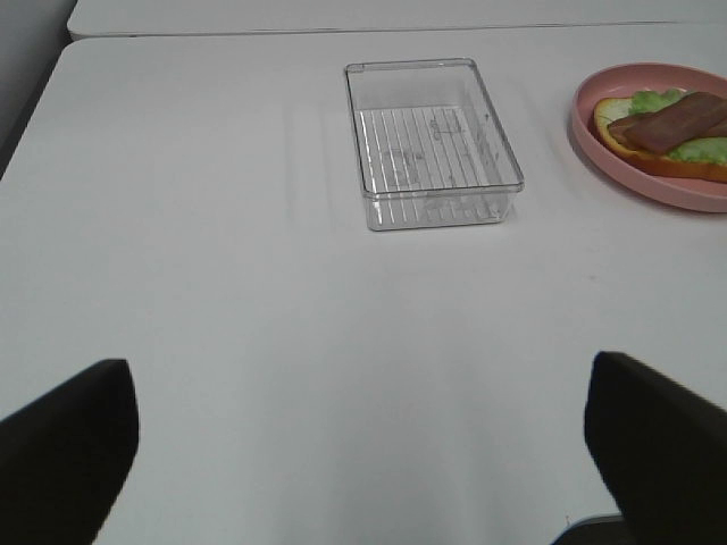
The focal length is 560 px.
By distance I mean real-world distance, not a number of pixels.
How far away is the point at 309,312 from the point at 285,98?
280 millimetres

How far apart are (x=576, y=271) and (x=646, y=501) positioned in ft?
1.255

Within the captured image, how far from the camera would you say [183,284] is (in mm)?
444

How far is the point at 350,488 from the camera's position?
34.5 centimetres

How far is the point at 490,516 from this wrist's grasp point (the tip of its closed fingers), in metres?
0.263

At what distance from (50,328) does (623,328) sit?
1.395ft

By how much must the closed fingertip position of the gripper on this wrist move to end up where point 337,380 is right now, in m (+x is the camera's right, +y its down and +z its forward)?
(-0.016, 0.062, 0.271)

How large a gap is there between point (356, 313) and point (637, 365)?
0.325 metres

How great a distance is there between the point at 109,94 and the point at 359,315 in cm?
38.5

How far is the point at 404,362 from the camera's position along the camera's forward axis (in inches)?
15.84

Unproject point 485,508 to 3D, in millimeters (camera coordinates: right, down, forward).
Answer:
(75, 157, 340)

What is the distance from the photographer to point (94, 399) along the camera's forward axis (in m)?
0.102

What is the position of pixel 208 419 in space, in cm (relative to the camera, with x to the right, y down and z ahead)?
(-10.1, 11.4, 37.3)

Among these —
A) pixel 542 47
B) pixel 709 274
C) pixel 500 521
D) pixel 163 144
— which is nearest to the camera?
pixel 500 521

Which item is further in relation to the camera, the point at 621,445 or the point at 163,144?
the point at 163,144

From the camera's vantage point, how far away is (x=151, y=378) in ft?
1.281

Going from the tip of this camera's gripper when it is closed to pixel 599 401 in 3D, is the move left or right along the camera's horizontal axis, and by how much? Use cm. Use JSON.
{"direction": "right", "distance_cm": 4.9}

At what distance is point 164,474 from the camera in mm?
349

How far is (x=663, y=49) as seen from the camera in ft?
2.247

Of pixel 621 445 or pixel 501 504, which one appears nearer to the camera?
pixel 621 445

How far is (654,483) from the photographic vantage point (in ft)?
0.321

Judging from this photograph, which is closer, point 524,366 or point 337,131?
point 524,366

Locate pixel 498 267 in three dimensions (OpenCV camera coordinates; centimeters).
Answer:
(11.3, 1.6, 46.2)

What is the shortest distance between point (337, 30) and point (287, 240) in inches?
13.67

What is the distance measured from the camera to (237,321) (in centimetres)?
42.2

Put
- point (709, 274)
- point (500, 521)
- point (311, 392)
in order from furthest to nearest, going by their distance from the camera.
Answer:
point (709, 274)
point (311, 392)
point (500, 521)

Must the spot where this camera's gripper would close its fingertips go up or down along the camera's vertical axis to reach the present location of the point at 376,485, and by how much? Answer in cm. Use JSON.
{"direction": "down", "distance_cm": 11.5}
